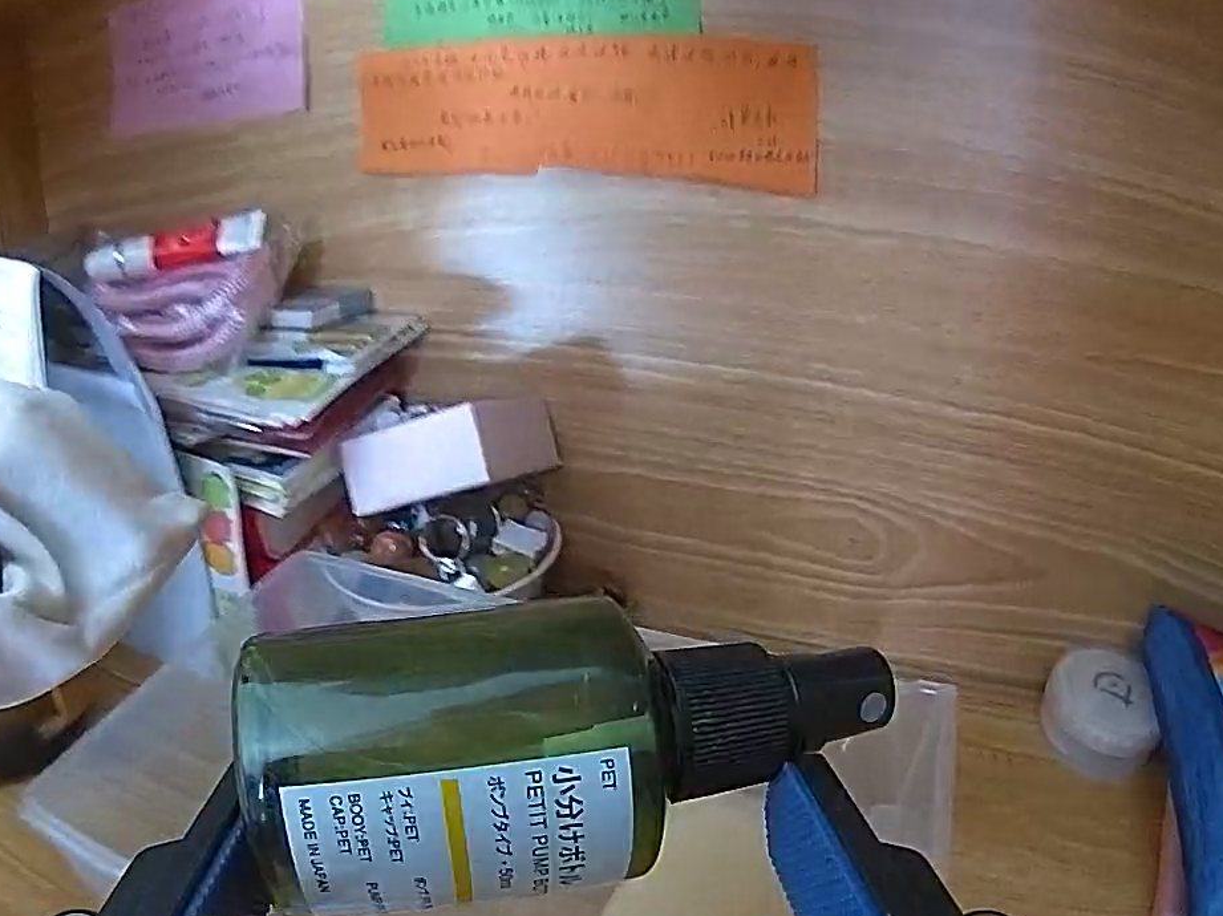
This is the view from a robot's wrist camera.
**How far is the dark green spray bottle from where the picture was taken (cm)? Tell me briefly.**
Somewhere near 9.4 centimetres.

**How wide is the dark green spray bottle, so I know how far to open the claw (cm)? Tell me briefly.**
About 3.7 centimetres.

